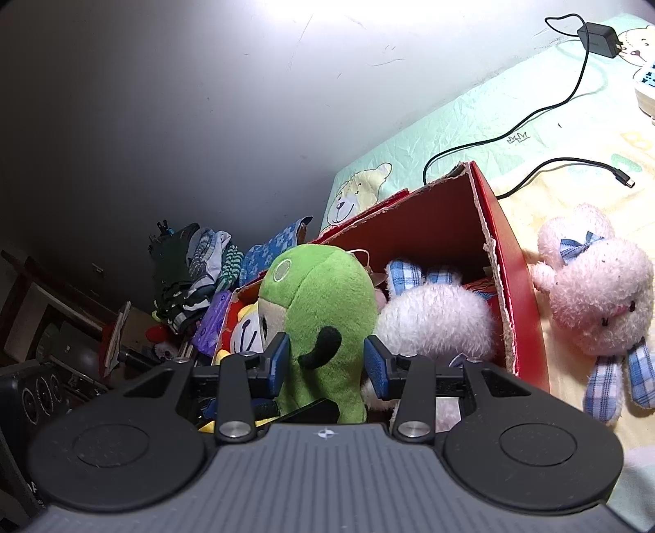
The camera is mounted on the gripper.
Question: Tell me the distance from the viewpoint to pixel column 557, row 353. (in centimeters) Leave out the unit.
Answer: 17.8

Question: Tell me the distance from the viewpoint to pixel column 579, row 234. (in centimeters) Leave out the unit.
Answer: 16.7

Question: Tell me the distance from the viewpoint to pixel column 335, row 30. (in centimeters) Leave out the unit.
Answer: 41.6

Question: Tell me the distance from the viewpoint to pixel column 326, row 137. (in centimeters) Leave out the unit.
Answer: 61.1

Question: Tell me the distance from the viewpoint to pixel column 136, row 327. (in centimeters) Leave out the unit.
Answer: 106.4

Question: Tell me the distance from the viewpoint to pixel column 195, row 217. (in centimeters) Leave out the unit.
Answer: 90.2

